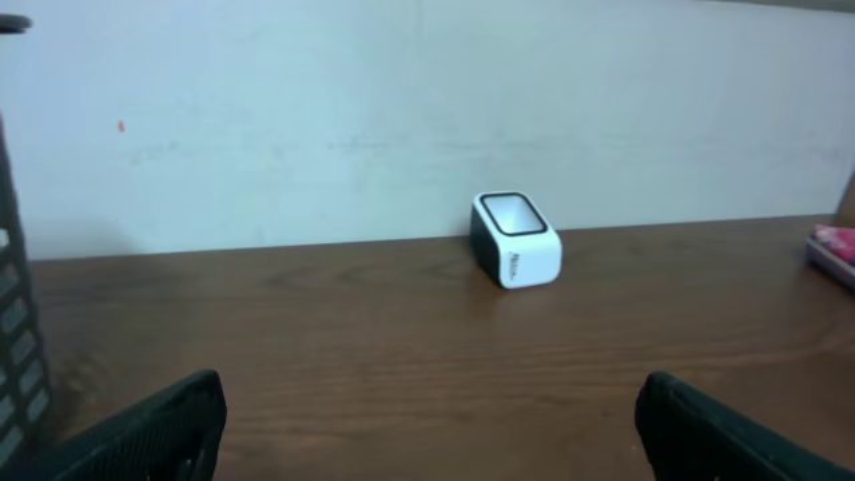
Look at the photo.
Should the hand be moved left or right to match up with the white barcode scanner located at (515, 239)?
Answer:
Right
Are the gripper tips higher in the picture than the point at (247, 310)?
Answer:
No
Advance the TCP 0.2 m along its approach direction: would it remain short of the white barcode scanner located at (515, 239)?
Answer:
Yes
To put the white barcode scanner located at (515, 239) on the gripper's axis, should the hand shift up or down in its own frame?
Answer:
Down
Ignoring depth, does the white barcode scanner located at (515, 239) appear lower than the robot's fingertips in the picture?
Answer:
No
